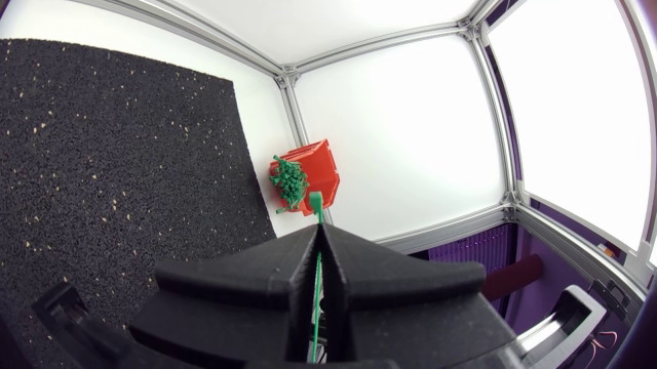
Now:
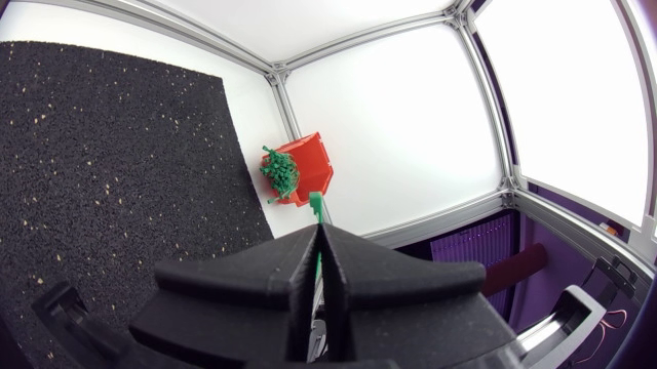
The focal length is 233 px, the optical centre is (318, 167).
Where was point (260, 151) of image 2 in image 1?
[269, 158]
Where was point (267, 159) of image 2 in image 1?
[277, 168]
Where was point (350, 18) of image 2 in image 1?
[364, 25]
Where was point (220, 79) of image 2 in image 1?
[230, 82]
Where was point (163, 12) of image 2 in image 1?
[174, 10]
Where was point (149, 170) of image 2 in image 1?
[158, 182]
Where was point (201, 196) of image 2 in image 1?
[211, 207]
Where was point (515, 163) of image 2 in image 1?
[519, 178]
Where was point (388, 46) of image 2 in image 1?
[400, 55]
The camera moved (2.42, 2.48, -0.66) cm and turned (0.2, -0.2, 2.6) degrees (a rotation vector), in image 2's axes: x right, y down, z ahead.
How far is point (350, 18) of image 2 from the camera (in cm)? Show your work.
Same point in image 1: (364, 25)
Lens distortion: too large to triangulate
Depth ≈ 62.1 cm
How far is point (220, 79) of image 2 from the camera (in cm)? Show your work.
Same point in image 1: (230, 82)
Lens distortion: too large to triangulate
Depth ≈ 46.4 cm
